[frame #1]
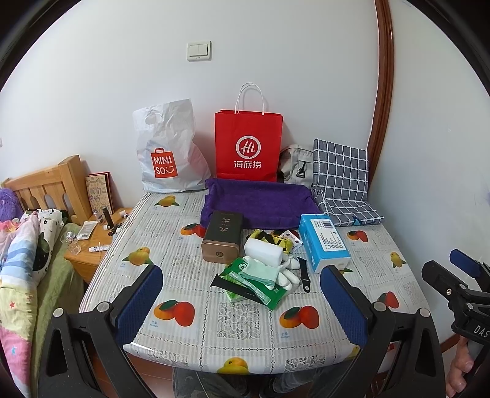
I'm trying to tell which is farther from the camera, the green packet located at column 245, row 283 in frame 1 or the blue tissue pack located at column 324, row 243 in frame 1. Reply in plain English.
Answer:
The farther one is the blue tissue pack.
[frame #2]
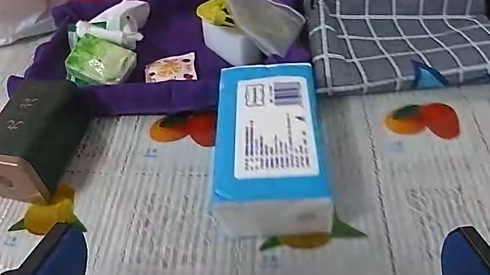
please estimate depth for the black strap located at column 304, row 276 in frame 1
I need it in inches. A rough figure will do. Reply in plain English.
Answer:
It's 16 inches away.
